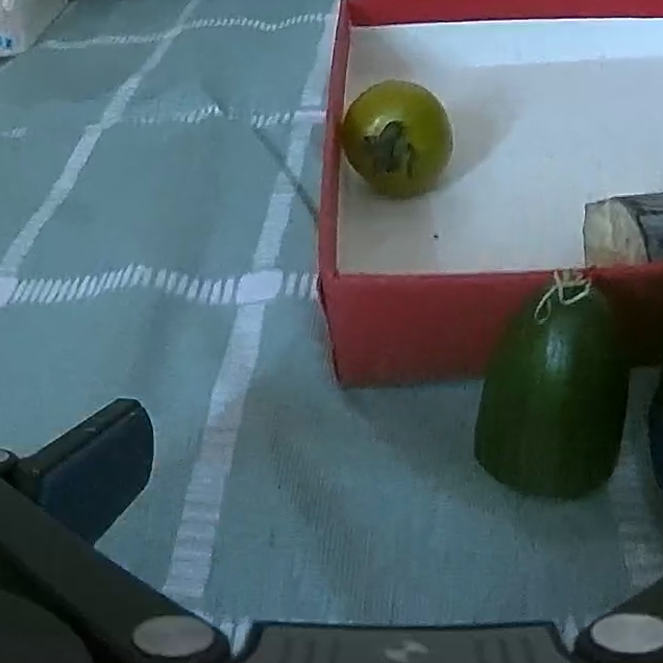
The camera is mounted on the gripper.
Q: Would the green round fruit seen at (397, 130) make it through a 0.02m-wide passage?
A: No.
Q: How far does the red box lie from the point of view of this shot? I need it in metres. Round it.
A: 0.17m.
